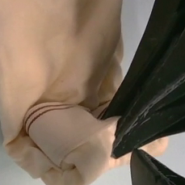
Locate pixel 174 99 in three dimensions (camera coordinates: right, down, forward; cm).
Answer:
(4.1, 0.4, 16.4)

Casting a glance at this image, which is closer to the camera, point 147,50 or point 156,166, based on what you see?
point 156,166

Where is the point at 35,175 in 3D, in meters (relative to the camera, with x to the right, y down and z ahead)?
(-0.031, 0.046, 0.169)

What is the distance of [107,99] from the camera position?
0.675 feet

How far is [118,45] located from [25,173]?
9.7 centimetres

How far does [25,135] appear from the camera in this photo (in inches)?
6.78

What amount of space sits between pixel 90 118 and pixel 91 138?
0.048ft

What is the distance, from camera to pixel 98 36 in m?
0.186

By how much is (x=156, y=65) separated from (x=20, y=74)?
69 mm

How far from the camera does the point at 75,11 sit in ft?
0.588

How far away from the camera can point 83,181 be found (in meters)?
0.155

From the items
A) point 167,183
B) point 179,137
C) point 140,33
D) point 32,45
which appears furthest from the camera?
point 179,137

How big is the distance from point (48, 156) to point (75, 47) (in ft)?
0.211

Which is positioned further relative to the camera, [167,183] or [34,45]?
[34,45]

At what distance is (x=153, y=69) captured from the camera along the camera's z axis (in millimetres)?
158

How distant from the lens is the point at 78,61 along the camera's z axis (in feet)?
0.604

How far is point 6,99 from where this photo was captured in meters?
0.164

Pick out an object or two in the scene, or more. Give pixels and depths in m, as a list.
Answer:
- pale peach underwear (48, 45): 0.174 m
- small roll (67, 161): 0.153 m
